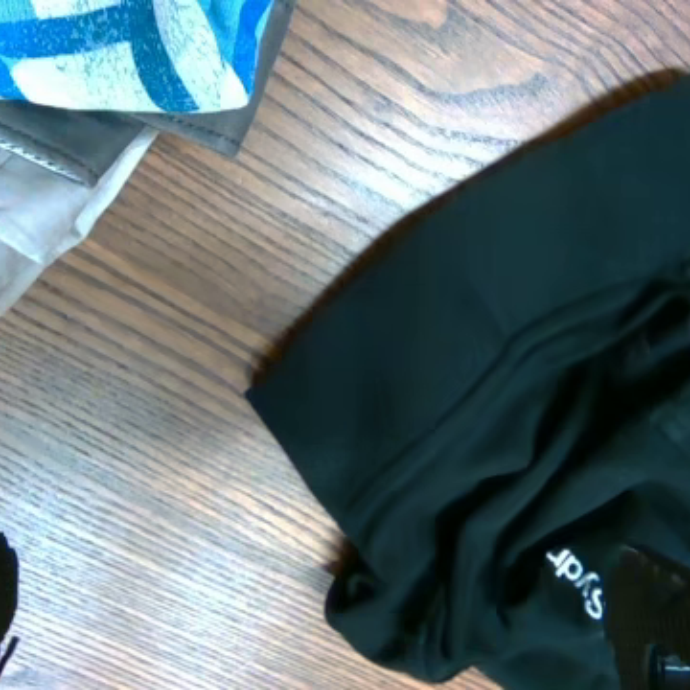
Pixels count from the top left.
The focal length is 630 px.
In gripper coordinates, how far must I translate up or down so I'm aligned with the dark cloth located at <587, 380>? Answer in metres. It's 0.033 metres down in the gripper's frame.
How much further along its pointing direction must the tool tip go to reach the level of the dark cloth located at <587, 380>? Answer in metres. Still 0.117 metres.
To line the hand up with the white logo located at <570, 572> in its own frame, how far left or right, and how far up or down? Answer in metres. Go 0.087 metres right and 0.088 metres down.
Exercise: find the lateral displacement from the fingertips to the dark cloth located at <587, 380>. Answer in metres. It's 0.094 metres right.
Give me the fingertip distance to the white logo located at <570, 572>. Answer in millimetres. 149 millimetres away.
